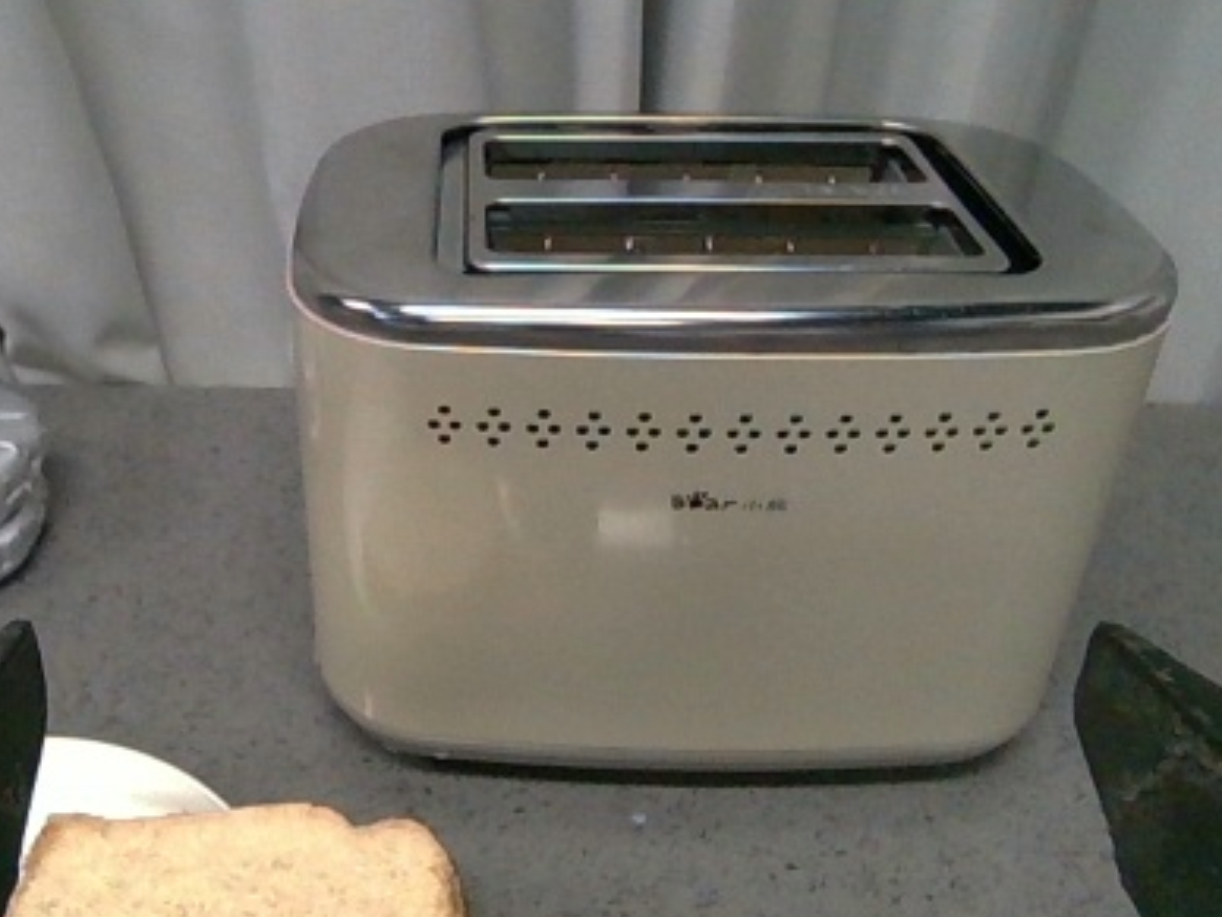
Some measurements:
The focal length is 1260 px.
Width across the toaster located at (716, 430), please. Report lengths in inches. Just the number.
9.2
